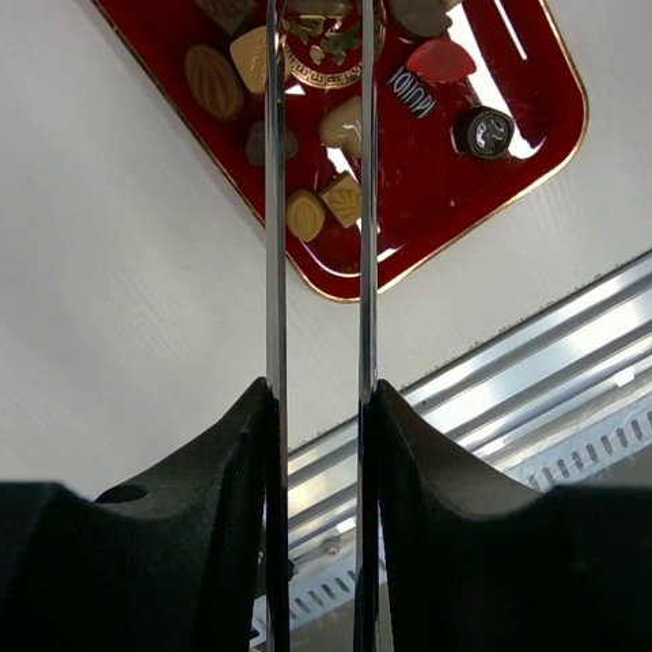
Question: Is the red tray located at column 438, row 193 at a distance of less than 0.42 meters from the tips of the gripper fingers? Write 1 for yes and 0 for no.
Answer: 1

Question: Is the tan square located at column 341, row 196 at a distance of less than 0.1 meters from the tips of the gripper fingers? Write 1 for yes and 0 for no.
Answer: 0

Question: Is the chocolate located at column 212, row 80 at a distance of less than 0.34 meters from the tips of the gripper fingers? Write 1 for yes and 0 for no.
Answer: 1

